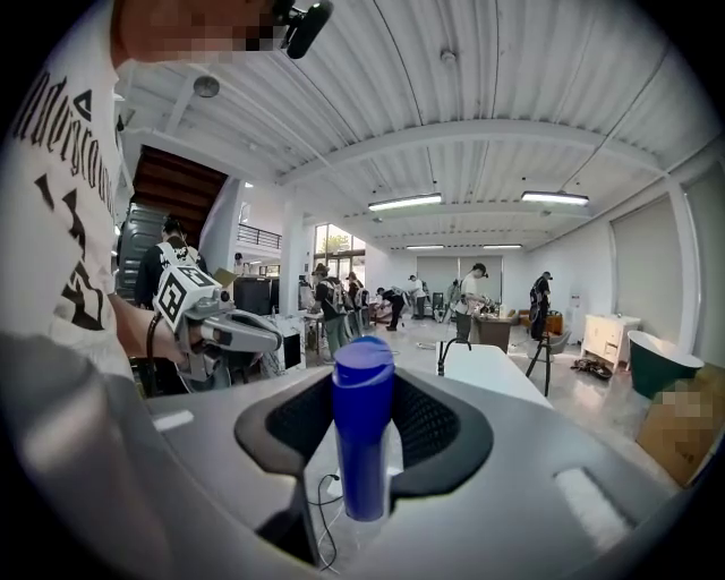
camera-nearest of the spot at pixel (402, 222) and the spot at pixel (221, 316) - The spot at pixel (221, 316).
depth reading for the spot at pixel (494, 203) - 2.73 meters.
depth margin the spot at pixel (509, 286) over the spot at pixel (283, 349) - 2.79 meters.
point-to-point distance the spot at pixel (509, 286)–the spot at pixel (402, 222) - 4.23 meters.
